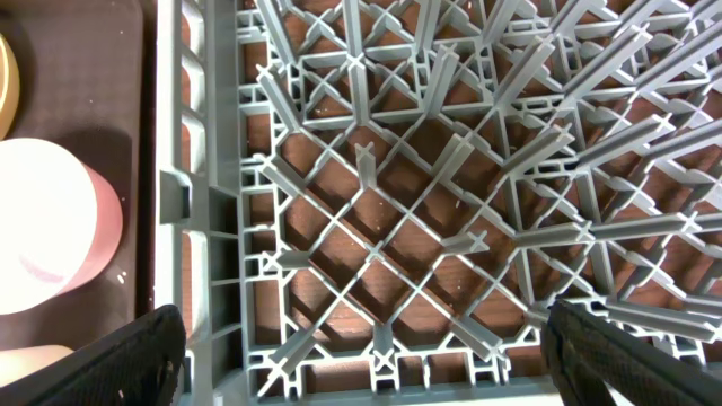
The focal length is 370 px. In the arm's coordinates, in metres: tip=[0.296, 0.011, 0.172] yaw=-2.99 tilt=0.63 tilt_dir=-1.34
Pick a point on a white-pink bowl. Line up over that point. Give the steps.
White-pink bowl: pixel (61, 214)
Going straight down, the gripper lands at: (371, 298)
Offset right in the picture ≈ -0.249 m
Offset up in the picture ≈ 0.060 m
Picture right, in the arm's axes = (cos(yaw), sin(yaw)) = (cos(-2.99), sin(-2.99)) = (-0.989, -0.151)
Picture up, in the arm's axes = (-sin(yaw), cos(yaw)) = (0.151, -0.989)
Move = offset right × picture right + offset up × picture up = -0.249 × (-0.989, -0.151) + 0.060 × (0.151, -0.989) = (0.255, -0.022) m
New position = tip + move = (0.296, 0.011) + (0.255, -0.022) = (0.551, -0.011) m
Distance to move = √(0.255² + (-0.022)²) = 0.256 m
Lined up to begin with (within 0.02 m)? 0.256 ≥ 0.02, so no
